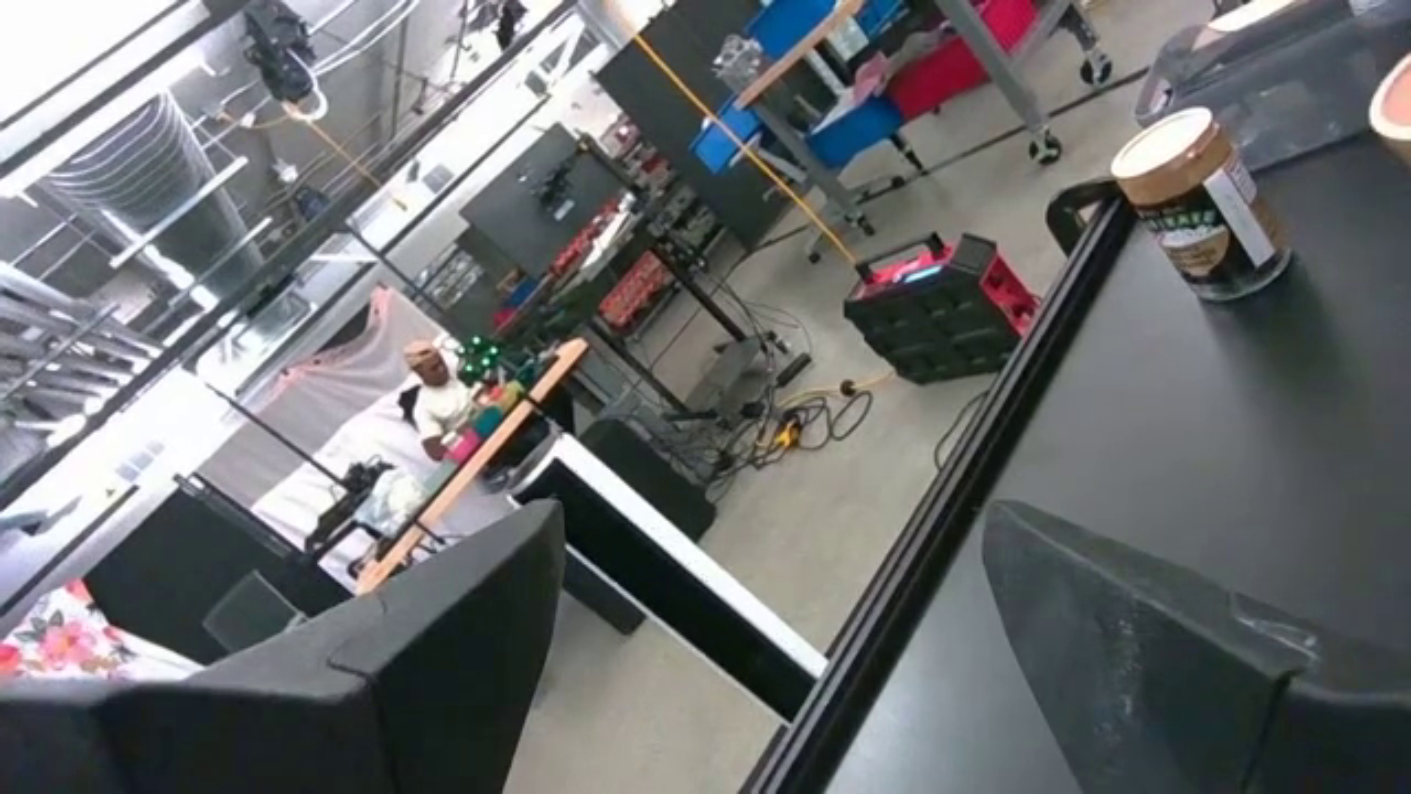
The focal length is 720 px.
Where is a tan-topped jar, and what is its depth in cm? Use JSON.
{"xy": [1182, 177], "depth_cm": 41.3}
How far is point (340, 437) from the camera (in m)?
3.38
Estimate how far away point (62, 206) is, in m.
3.19
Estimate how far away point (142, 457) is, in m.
3.32
